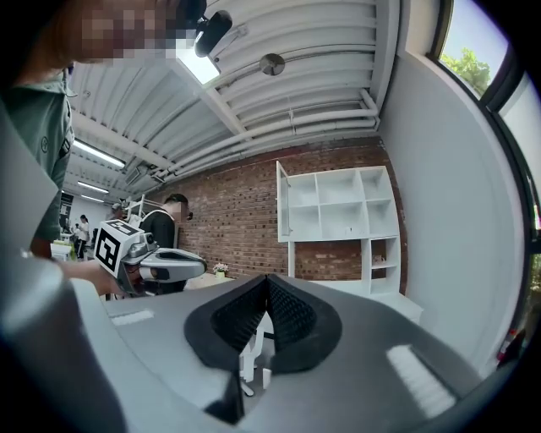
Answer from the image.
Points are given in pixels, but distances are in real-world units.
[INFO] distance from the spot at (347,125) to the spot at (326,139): 36 cm
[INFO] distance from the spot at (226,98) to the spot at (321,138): 130 cm
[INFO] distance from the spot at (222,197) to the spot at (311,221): 134 cm
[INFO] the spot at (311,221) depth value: 133 cm
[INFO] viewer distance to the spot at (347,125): 115 cm
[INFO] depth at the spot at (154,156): 196 cm
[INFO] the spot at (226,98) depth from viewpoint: 122 cm
